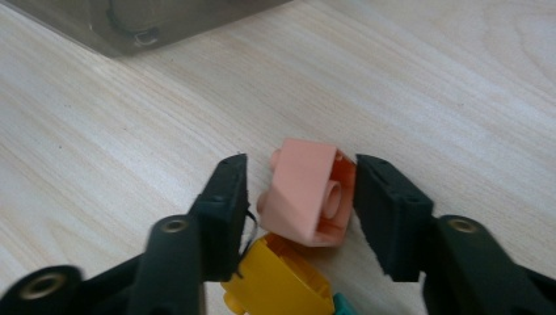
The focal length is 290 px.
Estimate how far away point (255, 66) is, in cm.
13.7
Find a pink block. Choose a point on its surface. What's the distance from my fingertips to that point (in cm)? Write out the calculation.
Where the fingertips would meet: at (300, 174), depth ≈ 11.2 cm
Pink block: at (303, 206), depth ≈ 8.2 cm
Ahead = object depth - fingertip depth = 8.2 - 11.2 = -3.0 cm
Right of the fingertips ≈ -0.1 cm
Down from the fingertips ≈ 0.8 cm
Distance = √(ahead² + right² + down²) = √((-3.0)² + (-0.1)² + 0.8²) = 3.1 cm
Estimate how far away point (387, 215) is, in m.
0.073
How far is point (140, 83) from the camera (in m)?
0.143
